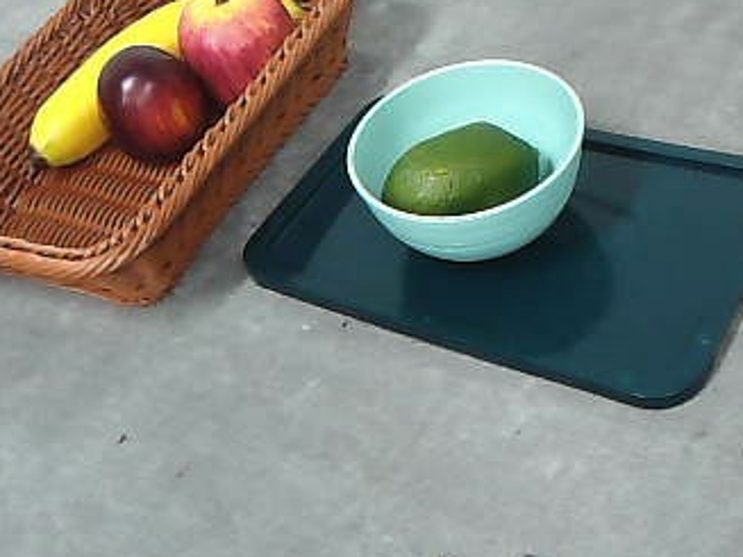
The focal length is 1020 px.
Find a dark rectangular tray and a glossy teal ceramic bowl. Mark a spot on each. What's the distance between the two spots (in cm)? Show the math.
Dark rectangular tray: at (646, 273), depth ≈ 50.3 cm
Glossy teal ceramic bowl: at (471, 237), depth ≈ 49.0 cm
Gap across the image ≈ 8.7 cm
Depth gap = 50.3 − 49.0 = 1.3 cm
Total distance = √(gap across the image² + depth gap²) = √(8.7² + 1.3²) = 8.8 cm
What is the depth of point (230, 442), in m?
0.490
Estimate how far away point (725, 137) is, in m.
0.558
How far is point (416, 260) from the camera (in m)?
0.542
